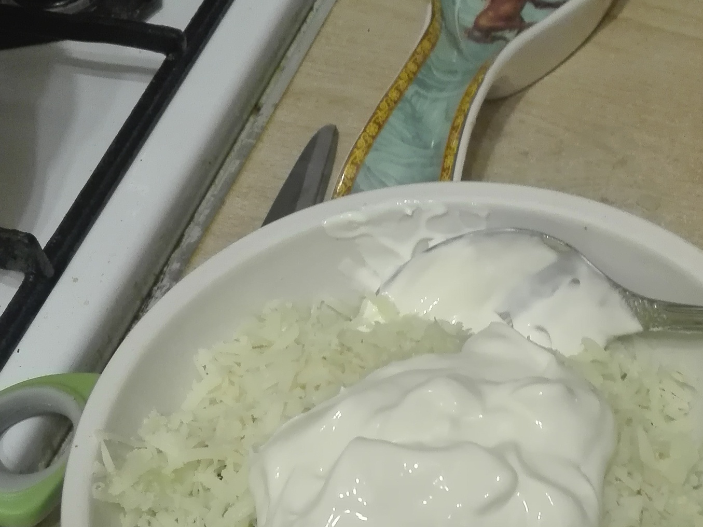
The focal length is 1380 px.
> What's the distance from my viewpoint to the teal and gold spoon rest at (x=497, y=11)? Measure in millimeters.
Maybe 561 mm.
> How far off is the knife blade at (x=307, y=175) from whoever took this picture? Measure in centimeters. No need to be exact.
Estimated at 50 cm.
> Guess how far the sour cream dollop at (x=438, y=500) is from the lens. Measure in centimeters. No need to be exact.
Depth: 38 cm.
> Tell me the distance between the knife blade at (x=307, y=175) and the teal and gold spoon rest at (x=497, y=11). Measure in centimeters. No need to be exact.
Best guess: 12 cm.
